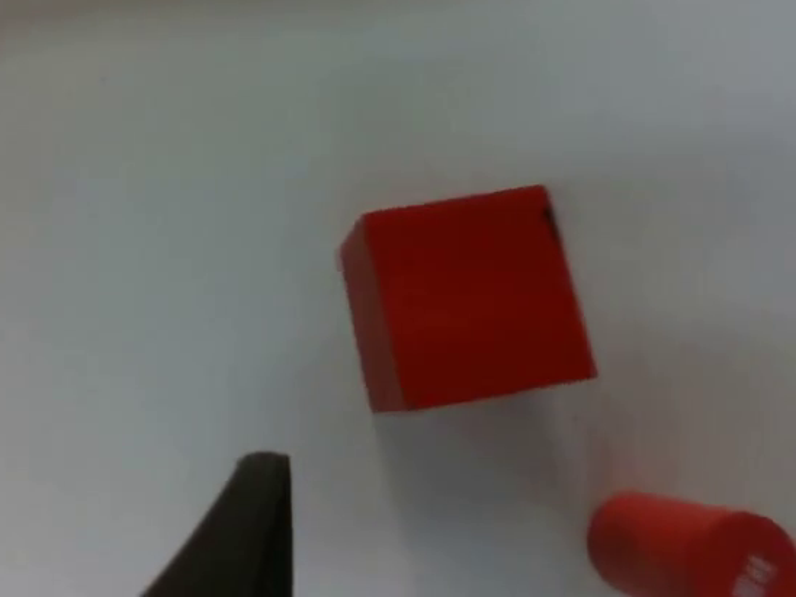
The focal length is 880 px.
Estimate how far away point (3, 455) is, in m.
0.239
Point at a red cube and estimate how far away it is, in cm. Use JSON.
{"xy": [465, 310], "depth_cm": 20.8}
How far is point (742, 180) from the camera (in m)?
0.285
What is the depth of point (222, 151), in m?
0.264
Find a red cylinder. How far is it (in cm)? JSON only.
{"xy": [655, 546], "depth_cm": 20.8}
